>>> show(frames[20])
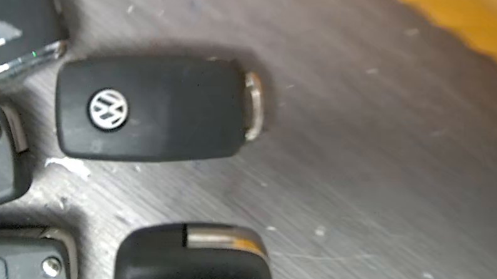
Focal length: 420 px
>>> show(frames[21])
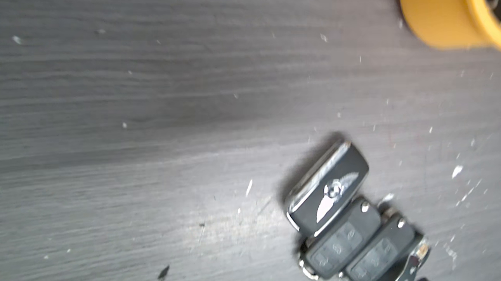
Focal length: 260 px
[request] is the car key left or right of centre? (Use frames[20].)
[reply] left
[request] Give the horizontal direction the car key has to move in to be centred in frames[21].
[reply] left
